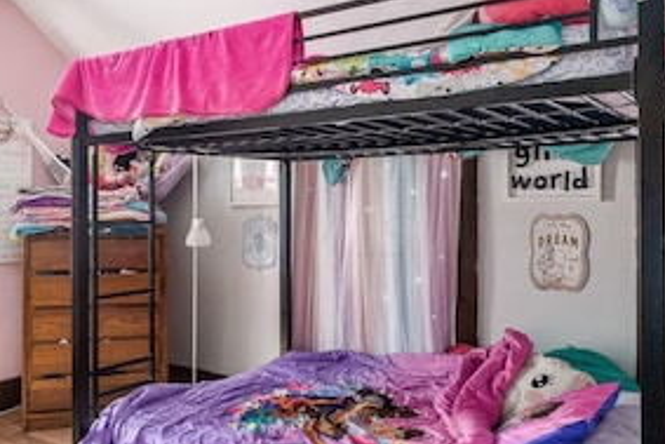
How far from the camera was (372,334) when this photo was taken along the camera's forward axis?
3.62 metres

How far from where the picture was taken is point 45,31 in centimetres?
421

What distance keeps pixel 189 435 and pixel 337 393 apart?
75 cm

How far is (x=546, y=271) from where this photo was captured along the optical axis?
3.27 meters

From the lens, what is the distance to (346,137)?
110 inches

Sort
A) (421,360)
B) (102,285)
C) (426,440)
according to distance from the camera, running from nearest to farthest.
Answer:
(426,440) < (421,360) < (102,285)

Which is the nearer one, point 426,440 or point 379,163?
point 426,440

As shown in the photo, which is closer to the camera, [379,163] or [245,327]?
[379,163]

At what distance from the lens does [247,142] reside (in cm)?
291

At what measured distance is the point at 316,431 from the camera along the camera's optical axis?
2.41m

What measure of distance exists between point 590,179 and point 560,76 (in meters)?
1.53

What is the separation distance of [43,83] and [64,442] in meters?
2.29

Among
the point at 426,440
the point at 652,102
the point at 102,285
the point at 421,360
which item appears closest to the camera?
the point at 652,102

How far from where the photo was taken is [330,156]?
349 cm

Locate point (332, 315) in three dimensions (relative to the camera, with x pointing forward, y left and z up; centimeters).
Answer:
(376, 2, -53)

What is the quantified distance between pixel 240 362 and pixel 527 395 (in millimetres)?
2238

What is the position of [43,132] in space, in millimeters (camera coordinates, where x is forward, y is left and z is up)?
(4204, 1908, 583)

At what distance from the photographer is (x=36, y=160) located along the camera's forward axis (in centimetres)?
417

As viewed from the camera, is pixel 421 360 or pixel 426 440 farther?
pixel 421 360

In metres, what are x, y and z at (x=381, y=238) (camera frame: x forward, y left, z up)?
(3.58, -0.24, -0.09)

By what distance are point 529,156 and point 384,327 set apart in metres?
1.13

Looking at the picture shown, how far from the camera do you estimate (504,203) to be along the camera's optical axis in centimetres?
338

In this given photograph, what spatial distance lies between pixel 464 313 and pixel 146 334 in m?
1.92
